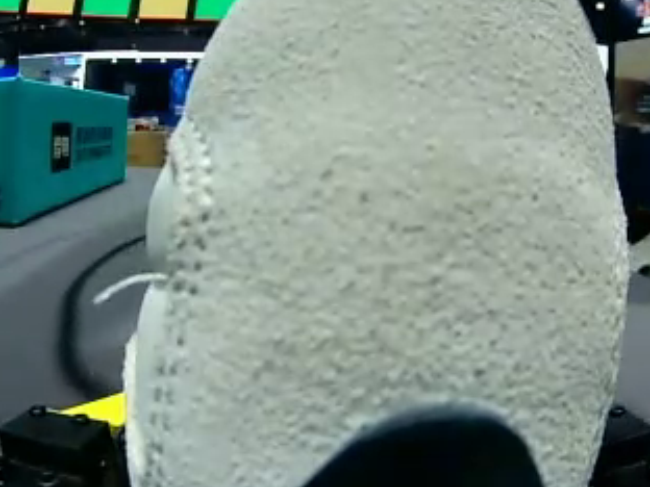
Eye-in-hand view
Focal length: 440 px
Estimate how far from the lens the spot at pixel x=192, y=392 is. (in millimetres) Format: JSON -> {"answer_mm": 47}
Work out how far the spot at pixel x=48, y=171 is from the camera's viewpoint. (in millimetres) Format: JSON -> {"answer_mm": 405}
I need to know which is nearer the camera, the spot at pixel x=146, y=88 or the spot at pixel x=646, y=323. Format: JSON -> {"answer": "spot at pixel x=646, y=323"}
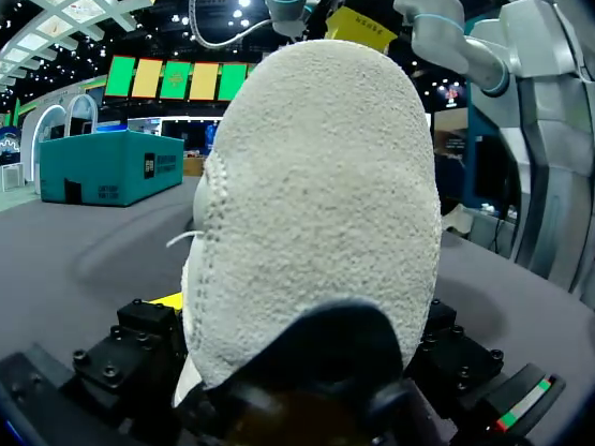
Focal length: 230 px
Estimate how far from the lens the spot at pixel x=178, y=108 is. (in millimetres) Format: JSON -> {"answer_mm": 4053}
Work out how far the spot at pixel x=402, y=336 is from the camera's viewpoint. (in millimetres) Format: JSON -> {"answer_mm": 48}
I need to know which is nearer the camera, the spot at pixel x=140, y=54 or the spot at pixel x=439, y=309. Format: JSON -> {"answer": "spot at pixel x=439, y=309"}
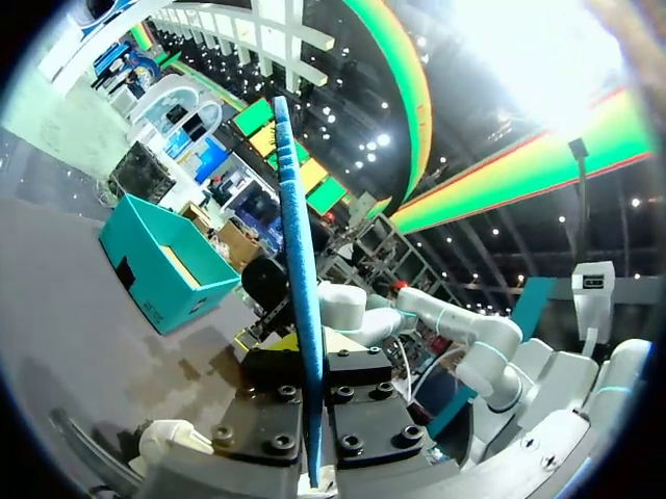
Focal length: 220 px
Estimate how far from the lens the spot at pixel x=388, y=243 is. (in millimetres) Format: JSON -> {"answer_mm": 2498}
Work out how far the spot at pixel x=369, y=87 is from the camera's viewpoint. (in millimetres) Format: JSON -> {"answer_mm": 4033}
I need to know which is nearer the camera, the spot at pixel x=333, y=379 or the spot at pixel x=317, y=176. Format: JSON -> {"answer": "spot at pixel x=333, y=379"}
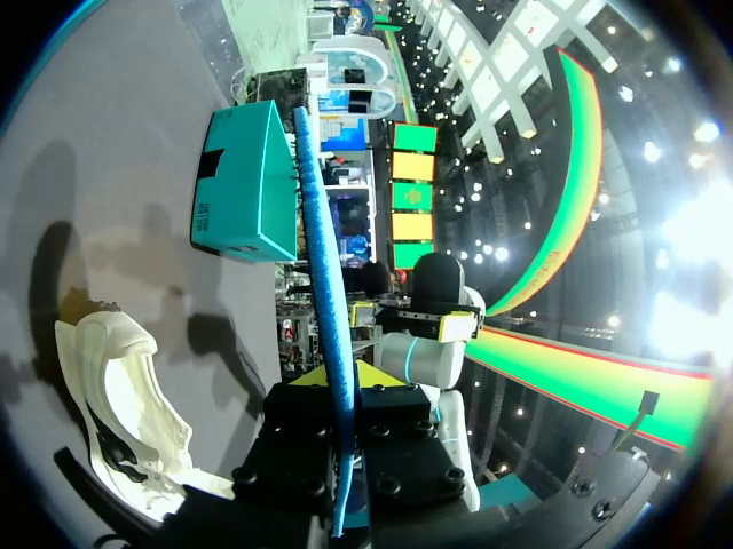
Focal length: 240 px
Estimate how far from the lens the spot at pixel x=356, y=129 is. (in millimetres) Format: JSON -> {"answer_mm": 5858}
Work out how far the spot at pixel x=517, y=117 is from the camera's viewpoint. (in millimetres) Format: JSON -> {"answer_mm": 3531}
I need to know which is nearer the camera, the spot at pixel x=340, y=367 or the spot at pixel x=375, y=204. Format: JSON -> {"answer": "spot at pixel x=340, y=367"}
